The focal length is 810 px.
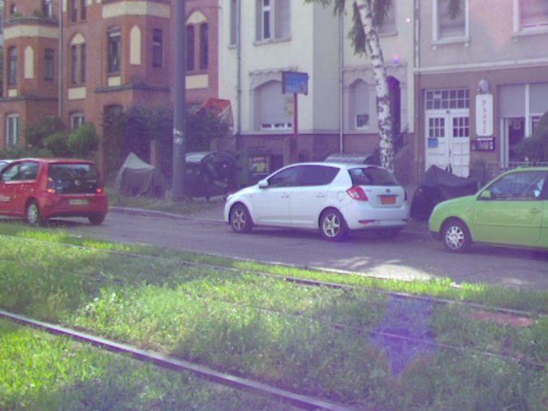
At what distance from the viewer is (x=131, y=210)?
78.3ft

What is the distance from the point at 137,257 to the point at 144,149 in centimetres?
1886

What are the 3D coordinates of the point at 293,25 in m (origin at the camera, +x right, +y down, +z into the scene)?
(0.74, -6.60, 30.27)

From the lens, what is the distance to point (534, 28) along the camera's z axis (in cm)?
2461

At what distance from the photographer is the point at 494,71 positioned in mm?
25543

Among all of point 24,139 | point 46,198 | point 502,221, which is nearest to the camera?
point 502,221

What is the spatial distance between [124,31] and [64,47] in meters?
9.58

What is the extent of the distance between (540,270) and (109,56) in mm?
31632

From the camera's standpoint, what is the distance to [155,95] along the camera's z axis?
38.8 metres

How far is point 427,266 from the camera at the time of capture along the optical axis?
1179 centimetres

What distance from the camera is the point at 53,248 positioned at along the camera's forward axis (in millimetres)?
12943

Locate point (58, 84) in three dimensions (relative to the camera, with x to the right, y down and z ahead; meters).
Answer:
(-12.03, -6.69, 46.93)

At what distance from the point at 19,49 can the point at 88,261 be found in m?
37.8

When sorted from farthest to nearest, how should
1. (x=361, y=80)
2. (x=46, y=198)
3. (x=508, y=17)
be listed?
(x=361, y=80) → (x=508, y=17) → (x=46, y=198)

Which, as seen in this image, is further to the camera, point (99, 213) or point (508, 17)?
point (508, 17)

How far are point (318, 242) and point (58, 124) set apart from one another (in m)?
31.3

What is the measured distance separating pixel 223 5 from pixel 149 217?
1569 centimetres

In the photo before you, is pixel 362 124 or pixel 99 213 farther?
pixel 362 124

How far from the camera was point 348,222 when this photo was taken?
48.3ft

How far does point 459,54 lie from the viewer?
26.5 metres

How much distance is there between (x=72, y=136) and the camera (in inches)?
1644

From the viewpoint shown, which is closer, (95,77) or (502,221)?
(502,221)

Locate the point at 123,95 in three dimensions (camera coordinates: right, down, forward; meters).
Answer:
(-6.89, -5.02, 38.38)
